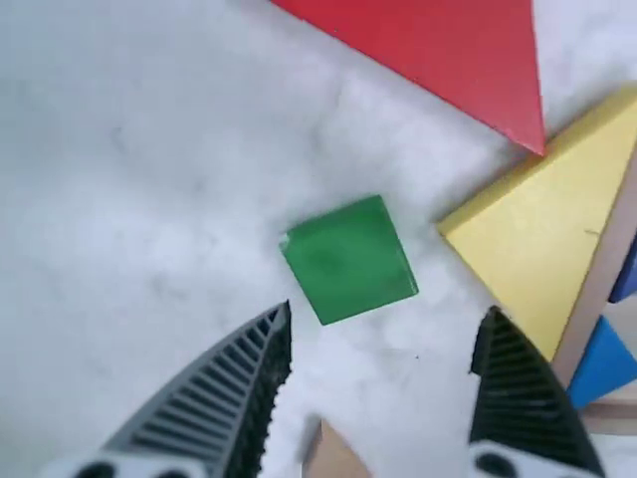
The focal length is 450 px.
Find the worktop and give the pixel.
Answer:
(120, 199)

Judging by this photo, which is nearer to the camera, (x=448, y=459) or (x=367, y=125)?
(x=367, y=125)

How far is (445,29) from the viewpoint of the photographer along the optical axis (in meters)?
0.111

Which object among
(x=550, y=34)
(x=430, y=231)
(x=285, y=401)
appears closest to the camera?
(x=550, y=34)

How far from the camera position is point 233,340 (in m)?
0.101

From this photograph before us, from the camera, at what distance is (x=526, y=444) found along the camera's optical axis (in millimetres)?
79

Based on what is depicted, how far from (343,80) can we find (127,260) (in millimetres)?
92

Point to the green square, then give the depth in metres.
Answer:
(348, 259), 0.140 metres

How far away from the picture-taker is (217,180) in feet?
0.453

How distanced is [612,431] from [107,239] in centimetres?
20.1

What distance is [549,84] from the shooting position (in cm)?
12.3

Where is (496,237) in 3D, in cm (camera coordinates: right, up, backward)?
(5.4, 0.1, -13.6)

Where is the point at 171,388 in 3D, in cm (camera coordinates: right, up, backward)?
(-2.9, -2.9, -8.9)

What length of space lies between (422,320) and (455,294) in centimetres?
1.5

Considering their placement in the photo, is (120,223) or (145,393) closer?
(120,223)

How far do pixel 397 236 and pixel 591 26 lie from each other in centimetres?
7.6

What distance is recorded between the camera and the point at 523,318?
0.149m

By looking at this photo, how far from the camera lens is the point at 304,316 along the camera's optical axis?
16.2 centimetres

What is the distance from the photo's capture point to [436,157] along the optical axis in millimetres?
133
